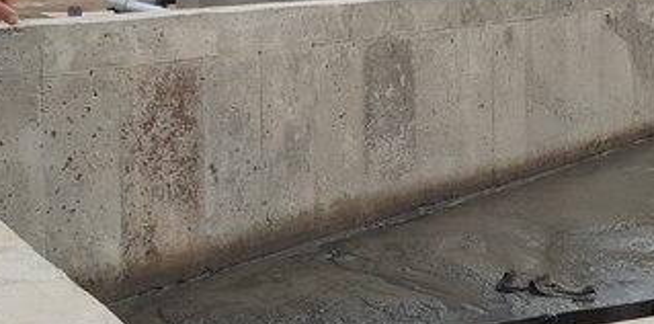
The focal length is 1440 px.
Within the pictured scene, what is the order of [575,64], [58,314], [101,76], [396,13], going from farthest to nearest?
1. [575,64]
2. [396,13]
3. [101,76]
4. [58,314]

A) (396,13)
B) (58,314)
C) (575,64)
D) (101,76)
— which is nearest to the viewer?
(58,314)

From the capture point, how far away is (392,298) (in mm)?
7606

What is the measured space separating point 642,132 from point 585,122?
3.69 ft

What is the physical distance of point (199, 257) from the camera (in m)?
7.96

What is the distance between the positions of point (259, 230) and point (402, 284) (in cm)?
93

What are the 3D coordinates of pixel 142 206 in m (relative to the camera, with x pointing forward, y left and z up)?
(7.63, 0.98, -0.23)

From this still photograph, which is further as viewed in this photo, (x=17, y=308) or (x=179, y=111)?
(x=179, y=111)

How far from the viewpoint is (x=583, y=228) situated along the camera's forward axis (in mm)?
9123

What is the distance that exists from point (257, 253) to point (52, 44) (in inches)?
74.2

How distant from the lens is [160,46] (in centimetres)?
752

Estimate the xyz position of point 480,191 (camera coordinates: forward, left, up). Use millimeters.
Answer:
(9859, -1039, -204)

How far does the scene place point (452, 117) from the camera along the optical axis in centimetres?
954

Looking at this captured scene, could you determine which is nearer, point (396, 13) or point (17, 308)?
point (17, 308)

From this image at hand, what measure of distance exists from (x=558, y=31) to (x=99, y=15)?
4.11 metres

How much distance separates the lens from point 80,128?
728 cm

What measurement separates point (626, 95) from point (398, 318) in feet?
16.4

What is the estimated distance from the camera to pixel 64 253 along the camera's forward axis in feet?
24.0

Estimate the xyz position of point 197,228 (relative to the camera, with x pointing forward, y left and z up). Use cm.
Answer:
(792, 71, -37)

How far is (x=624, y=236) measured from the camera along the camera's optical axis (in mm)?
8971

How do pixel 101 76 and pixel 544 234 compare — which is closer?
pixel 101 76

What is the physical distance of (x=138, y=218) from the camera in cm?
762

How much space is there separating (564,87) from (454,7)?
1.69 m
